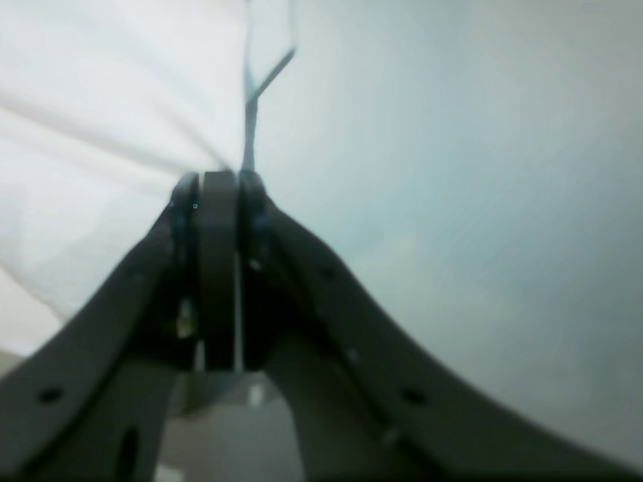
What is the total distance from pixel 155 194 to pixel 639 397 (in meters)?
0.186

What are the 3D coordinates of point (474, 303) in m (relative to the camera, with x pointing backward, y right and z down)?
(-0.176, 0.053, 0.022)

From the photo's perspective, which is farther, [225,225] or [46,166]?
[46,166]

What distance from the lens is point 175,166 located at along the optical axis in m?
0.140

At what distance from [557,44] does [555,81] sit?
0.012 m

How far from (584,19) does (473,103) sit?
45 millimetres

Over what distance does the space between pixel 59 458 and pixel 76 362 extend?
1.6cm

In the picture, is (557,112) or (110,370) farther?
(557,112)

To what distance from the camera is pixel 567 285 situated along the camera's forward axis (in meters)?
0.179

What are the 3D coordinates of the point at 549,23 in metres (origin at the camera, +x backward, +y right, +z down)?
(-0.167, 0.075, -0.073)

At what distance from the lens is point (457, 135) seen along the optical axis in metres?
0.168

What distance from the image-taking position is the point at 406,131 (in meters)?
0.166

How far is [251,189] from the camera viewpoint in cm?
10.5

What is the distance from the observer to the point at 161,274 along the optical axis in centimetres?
8.1

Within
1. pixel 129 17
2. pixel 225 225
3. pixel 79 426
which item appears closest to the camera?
pixel 79 426

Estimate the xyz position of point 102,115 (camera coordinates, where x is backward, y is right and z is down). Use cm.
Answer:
(-13.8, -6.8, -3.9)

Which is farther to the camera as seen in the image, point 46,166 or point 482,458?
point 46,166

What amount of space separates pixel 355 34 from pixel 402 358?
12.6 cm

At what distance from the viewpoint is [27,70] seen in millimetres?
135

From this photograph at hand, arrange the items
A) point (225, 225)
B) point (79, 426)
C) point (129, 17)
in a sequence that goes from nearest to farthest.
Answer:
point (79, 426)
point (225, 225)
point (129, 17)

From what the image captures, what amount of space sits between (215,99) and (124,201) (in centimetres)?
4.3

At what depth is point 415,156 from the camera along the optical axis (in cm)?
16.7

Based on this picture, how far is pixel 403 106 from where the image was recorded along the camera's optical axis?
0.165 metres
